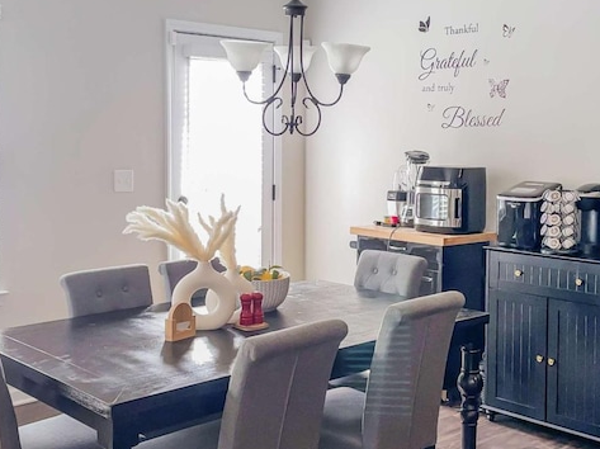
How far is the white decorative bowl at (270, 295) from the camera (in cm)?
336.7
